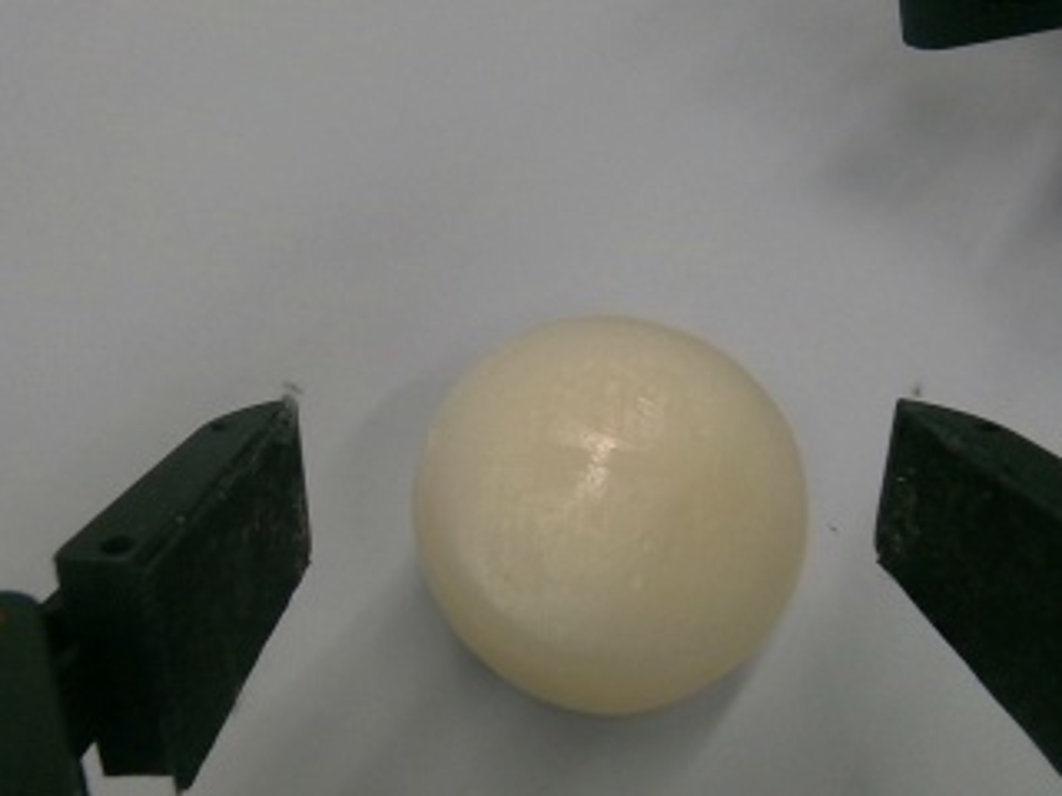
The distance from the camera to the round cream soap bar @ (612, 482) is 0.114 m.
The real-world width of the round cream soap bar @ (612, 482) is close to 0.063 m.
